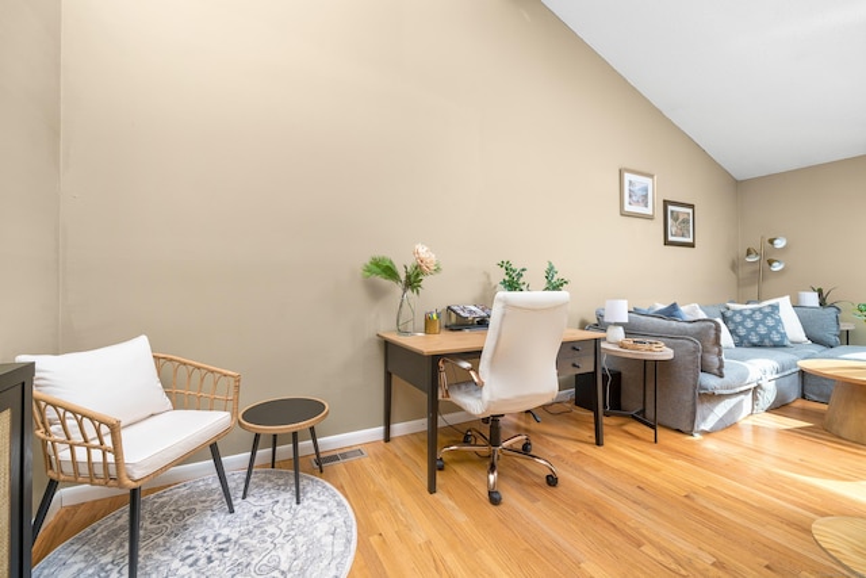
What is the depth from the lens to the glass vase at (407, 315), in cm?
273.0
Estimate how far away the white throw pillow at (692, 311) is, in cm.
366.2
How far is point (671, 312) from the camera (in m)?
3.174
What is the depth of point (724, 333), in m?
3.621
